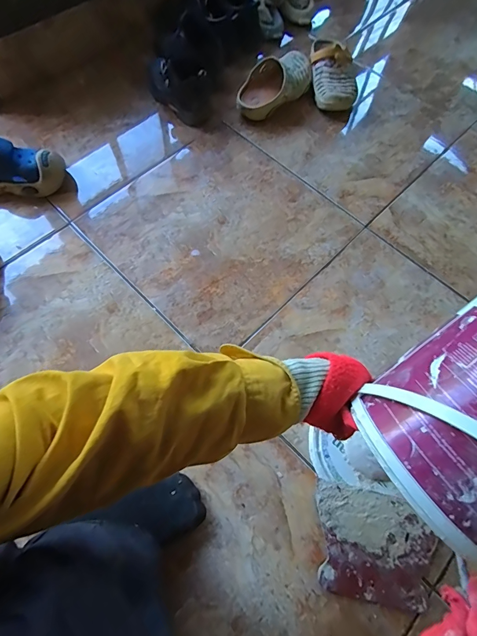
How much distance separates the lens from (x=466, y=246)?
25.43 inches

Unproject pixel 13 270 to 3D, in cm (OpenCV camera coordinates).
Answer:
(-39.7, -8.4, 59.9)

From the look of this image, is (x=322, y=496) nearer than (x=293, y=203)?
Yes

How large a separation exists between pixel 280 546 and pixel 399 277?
1.553 feet

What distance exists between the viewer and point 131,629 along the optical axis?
6.89 inches

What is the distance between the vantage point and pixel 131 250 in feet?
2.038

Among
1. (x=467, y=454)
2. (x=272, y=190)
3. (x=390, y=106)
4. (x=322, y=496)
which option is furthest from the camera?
(x=390, y=106)

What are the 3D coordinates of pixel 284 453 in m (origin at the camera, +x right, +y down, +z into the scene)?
(0.066, 0.197, 0.492)

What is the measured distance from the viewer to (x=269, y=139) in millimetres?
748

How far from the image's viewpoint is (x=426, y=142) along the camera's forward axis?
75.0 centimetres

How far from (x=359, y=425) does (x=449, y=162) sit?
27.12 inches

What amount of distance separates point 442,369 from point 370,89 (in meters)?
0.770

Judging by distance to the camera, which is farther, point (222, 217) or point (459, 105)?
point (459, 105)

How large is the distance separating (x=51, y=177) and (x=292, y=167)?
1.551 ft

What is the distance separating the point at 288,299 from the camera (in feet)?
1.931

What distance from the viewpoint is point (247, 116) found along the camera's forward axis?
742 millimetres

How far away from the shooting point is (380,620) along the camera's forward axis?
1.370ft

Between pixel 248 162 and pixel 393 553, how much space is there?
2.331 feet

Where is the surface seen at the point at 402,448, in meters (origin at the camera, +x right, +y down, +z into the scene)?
(0.136, 0.108, 0.280)

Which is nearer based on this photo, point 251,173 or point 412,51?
point 251,173

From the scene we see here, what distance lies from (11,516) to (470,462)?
31.1cm

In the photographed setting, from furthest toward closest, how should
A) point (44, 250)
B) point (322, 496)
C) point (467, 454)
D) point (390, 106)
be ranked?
1. point (390, 106)
2. point (44, 250)
3. point (322, 496)
4. point (467, 454)

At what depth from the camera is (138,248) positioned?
625mm
